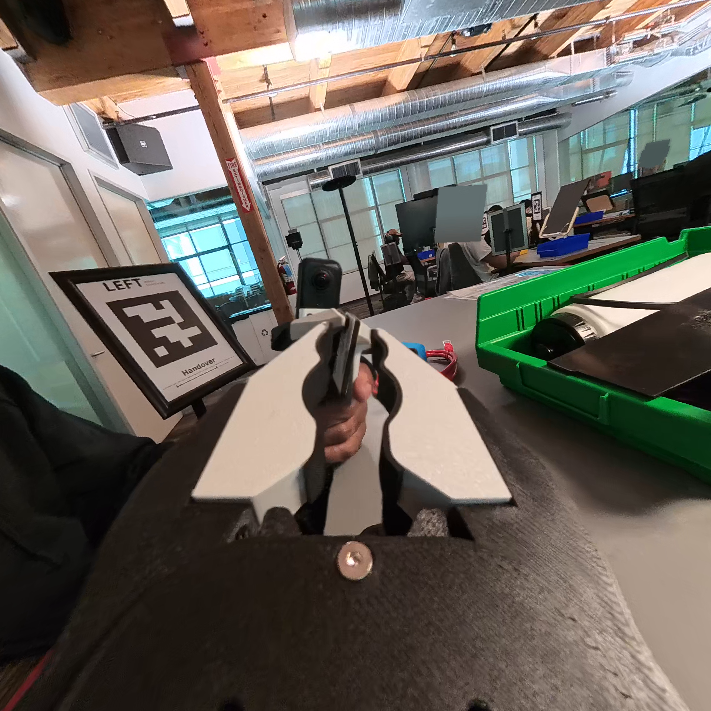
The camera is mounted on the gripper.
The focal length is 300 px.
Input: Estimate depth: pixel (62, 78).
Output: 8 ft from the camera.
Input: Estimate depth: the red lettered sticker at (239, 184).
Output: 9 ft from the camera.
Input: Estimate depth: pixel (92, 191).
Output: 9 ft from the camera.
